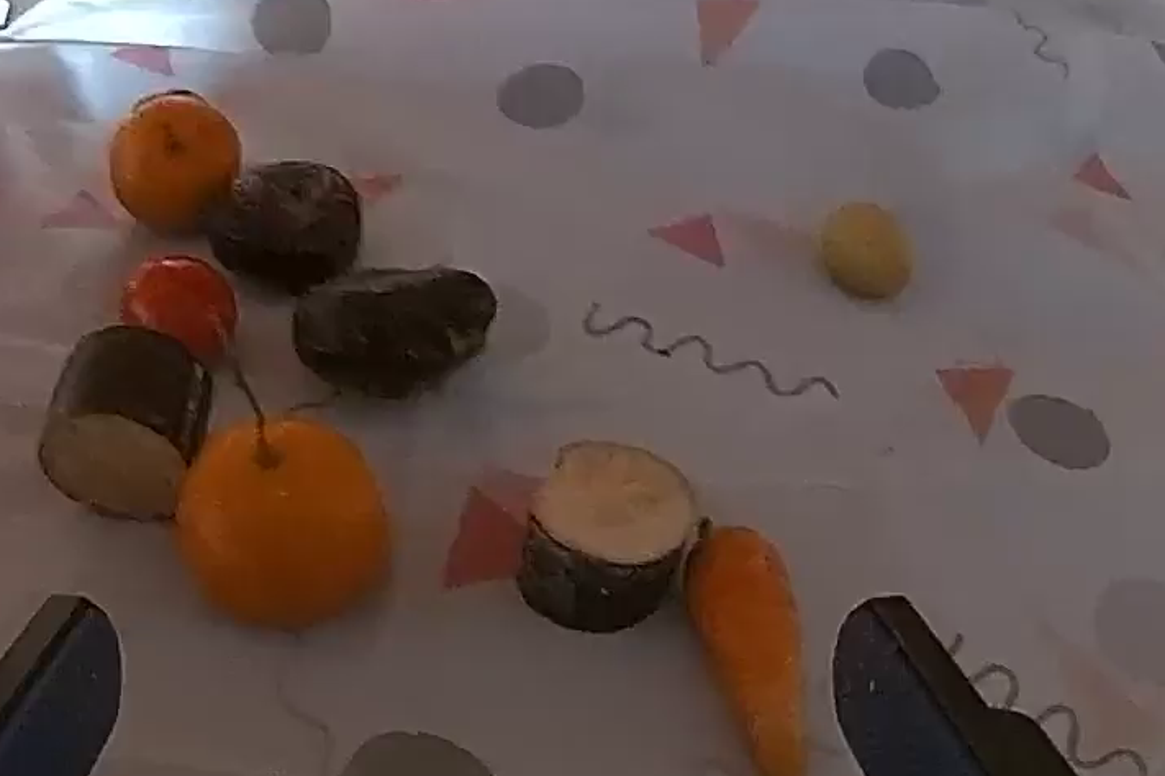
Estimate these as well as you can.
**Can you tell me if the orange fruit at (282, 509) is narrow enough for a gripper that opens to 2.3 centimeters?**
no

**Toward the carrot: must the orange fruit at (282, 509) shift left or right in the frame?**
right

**If the robot picked up the carrot and carried it over to the small red fruit at (172, 295), would it move up or down in the image?**
up

**If the robot picked up the orange fruit at (282, 509) and set it down at the small yellow ball, would the object move farther from the camera or closer to the camera?**
farther

**Horizontal direction for moving the small yellow ball to the orange fruit at (282, 509)? (left/right)**
left

**Would a person carrying the carrot over to the small red fruit at (172, 295) have to move it toward the right or the left side of the photo?**
left

**Considering only the image's vertical axis, to reach the small yellow ball, which way does the orange fruit at (282, 509) need to move?**
up

